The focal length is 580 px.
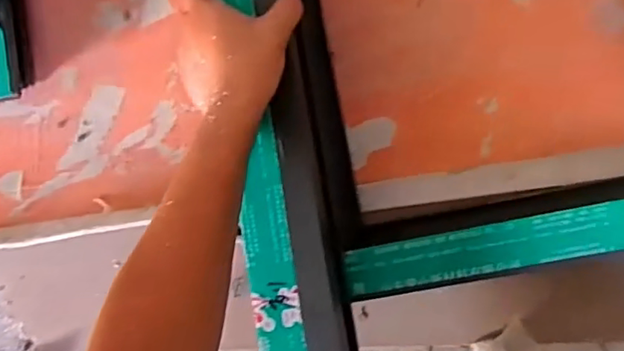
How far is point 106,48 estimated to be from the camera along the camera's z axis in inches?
27.80

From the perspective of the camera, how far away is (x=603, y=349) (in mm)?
527

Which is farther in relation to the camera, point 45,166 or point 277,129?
point 45,166

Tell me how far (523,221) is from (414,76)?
0.19 meters

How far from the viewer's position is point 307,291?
1.582 feet

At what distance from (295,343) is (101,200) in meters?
0.31

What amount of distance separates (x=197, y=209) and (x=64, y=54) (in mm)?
423

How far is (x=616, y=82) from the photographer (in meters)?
0.52

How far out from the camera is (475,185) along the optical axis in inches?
21.88

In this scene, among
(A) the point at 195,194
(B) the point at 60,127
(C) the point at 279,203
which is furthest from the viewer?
(B) the point at 60,127

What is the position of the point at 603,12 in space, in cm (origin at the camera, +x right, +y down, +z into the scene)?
(27.8, -15.5, 52.3)

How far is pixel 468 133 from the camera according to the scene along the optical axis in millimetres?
565

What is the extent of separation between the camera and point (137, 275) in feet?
1.24

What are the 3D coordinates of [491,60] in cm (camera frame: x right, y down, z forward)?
(18.1, -11.4, 56.4)

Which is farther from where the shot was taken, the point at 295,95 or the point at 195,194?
the point at 295,95

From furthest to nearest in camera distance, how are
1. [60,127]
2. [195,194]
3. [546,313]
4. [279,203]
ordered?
[60,127] → [546,313] → [279,203] → [195,194]

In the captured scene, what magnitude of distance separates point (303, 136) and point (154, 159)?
0.799 feet

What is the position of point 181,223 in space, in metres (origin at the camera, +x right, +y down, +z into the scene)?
(-0.083, 0.033, 0.400)

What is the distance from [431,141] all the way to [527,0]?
0.17 metres

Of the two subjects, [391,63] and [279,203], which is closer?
[279,203]

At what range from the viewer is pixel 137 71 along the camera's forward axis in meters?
0.68

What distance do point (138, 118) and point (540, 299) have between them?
1.551ft

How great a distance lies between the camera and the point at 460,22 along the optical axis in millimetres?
575
